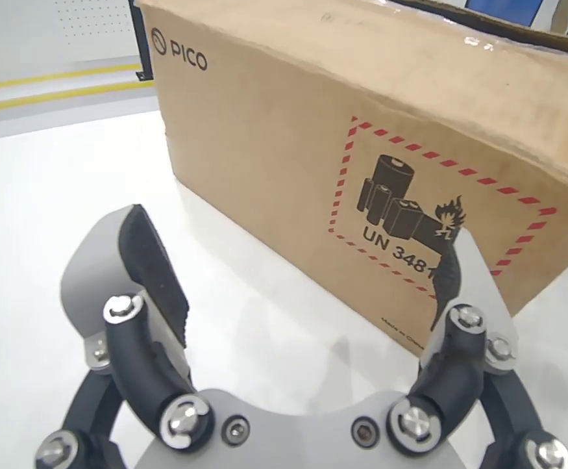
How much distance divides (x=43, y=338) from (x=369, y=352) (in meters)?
0.223

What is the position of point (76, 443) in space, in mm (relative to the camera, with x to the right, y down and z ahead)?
(-46, 46, 70)

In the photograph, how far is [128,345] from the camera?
0.244 feet

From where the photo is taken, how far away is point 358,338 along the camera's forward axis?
0.227m

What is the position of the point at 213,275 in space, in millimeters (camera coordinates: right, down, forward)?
(-56, 33, 253)

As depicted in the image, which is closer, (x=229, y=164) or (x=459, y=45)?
(x=459, y=45)

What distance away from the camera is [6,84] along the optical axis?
158.6 centimetres

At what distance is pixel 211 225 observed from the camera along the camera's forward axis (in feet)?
0.946

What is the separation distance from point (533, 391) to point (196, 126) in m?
0.320

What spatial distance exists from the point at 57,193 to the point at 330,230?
278 millimetres

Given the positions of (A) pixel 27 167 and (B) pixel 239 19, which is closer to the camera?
(B) pixel 239 19

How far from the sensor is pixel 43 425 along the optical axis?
0.179m

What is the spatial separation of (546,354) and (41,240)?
1.390 feet

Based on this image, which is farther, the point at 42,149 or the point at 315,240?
the point at 42,149

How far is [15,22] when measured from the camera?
141.8cm

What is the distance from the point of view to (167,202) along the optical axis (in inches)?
12.04

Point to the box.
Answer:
(331, 98)

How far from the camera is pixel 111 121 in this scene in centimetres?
40.3
